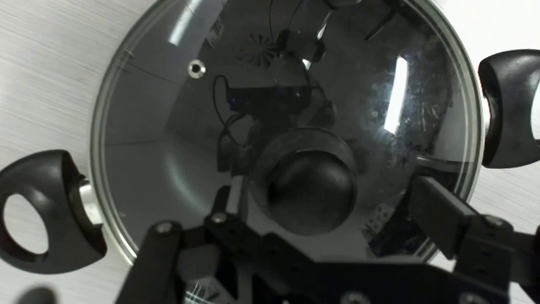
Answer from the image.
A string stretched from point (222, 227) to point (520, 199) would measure 15.0 inches.
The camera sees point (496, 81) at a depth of 7.8 inches.
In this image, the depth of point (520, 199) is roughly 13.7 inches.
